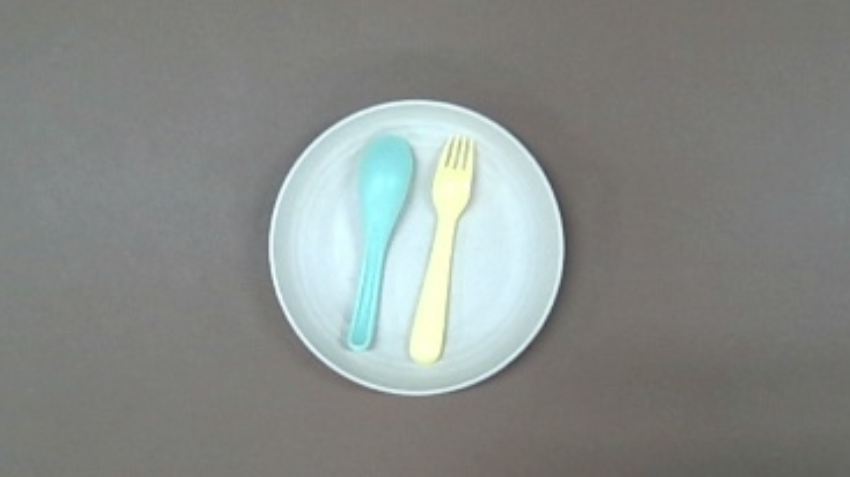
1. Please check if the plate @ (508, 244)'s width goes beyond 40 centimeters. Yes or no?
No.
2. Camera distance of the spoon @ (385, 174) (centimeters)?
60.7 centimeters.
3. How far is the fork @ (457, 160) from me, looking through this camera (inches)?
24.2 inches.
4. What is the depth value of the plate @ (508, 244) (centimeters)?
62.4 centimeters.
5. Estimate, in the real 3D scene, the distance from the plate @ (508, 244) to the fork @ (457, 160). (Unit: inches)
2.6 inches.
